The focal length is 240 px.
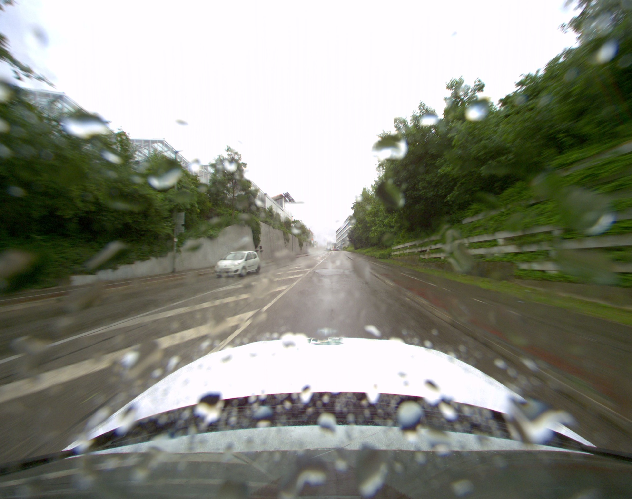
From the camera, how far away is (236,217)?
27.0 m

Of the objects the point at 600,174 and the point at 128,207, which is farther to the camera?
the point at 128,207

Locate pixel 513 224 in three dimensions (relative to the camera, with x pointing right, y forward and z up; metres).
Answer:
(7.00, 8.59, 0.85)

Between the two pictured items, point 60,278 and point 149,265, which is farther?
point 149,265

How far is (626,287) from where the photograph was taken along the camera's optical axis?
5029 mm

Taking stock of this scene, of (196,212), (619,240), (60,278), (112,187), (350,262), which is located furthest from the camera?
(350,262)

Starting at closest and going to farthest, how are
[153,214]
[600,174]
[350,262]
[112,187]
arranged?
[600,174] → [112,187] → [153,214] → [350,262]

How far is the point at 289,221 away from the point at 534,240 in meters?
47.3

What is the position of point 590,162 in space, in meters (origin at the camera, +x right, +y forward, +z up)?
(7.59, 6.65, 2.37)

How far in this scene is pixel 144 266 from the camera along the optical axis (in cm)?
1374

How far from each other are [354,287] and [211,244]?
16.1 m

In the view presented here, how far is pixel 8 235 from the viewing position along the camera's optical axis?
9.09m

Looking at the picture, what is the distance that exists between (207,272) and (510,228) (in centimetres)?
1576

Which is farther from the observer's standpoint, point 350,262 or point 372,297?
point 350,262

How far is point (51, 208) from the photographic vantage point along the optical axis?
9930 mm

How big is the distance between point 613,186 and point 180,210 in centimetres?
1966

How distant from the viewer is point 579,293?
19.4 ft

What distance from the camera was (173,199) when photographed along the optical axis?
613 inches

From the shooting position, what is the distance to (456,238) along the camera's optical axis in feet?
41.1

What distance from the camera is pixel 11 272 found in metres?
9.00

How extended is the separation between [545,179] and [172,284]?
15.4 m

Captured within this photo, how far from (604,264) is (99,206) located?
696 inches

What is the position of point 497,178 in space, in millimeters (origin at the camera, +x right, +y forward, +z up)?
(8122, 10856, 3147)
